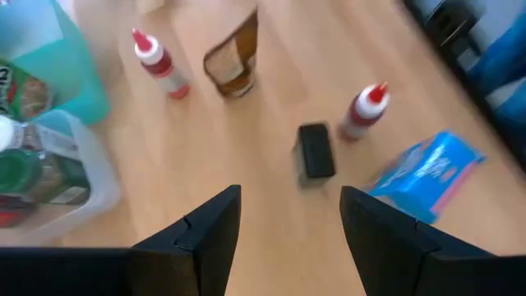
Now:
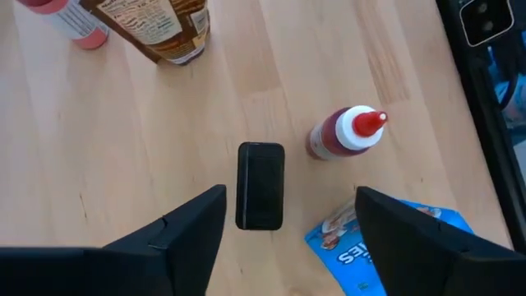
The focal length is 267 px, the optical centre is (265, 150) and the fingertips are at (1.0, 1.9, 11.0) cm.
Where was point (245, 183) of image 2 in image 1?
[306, 149]
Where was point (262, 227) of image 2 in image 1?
[322, 175]
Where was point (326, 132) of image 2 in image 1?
[351, 113]
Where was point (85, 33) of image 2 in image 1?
[179, 87]
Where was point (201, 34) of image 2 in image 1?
[253, 72]
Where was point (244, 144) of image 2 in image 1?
[300, 127]
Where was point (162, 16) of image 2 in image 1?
[233, 63]
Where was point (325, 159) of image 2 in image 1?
[355, 138]
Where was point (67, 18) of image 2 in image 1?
[172, 78]
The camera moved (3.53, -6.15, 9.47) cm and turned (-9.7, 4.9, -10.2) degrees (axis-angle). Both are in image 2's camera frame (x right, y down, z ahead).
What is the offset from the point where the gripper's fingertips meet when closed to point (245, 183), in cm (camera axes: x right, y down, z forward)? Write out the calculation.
Match in image 1: (306, 149)
Lens distortion: small
With the camera's turn undone = (306, 149) rotated by (9.7, -4.9, 10.2) degrees = (287, 109)
Disparity in y = 109 - 183 = -74 px
Pixels from centre = 109 - 150 = -41 px
Depth = (focal length · move down - pixels from centre · move ahead) / disparity = (267 · (-6.15) - (-41) · 9.47) / (-74) = (-1642.05 - (-388.27)) / (-74) = -1253.78 / (-74) = 16.9 cm
Right of the camera = (x - centre x) · depth / focal length = (245 - 265) · 16.9 / 267 = -1.3 cm
Down from the camera = (y - centre y) · depth / focal length = (183 - 150) · 16.9 / 267 = 2.1 cm
From the fingertips = (right, down, depth) - fingertips = (-1.3, 2.1, 16.9) - (1.0, 1.9, 11.0) = (-2.3, 0.2, 5.9) cm
Would the fingertips close on that exact spot? no
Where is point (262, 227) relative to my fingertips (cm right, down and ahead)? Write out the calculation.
Match in image 1: (322, 175)
Lens distortion: small
With the camera's turn undone = (322, 175) rotated by (9.7, -4.9, 10.2) degrees = (297, 137)
Disparity in y = 137 - 227 = -90 px
Pixels from centre = 137 - 150 = -13 px
Depth = (focal length · move down - pixels from centre · move ahead) / disparity = (267 · (-6.15) - (-13) · 9.47) / (-90) = (-1642.05 - (-123.11)) / (-90) = -1518.94 / (-90) = 16.9 cm
Right of the camera = (x - centre x) · depth / focal length = (262 - 265) · 16.9 / 267 = -0.2 cm
Down from the camera = (y - centre y) · depth / focal length = (227 - 150) · 16.9 / 267 = 4.9 cm
From the fingertips = (right, down, depth) - fingertips = (-0.2, 4.9, 16.9) - (1.0, 1.9, 11.0) = (-1.2, 3.0, 5.9) cm
Would the fingertips close on that exact spot? no
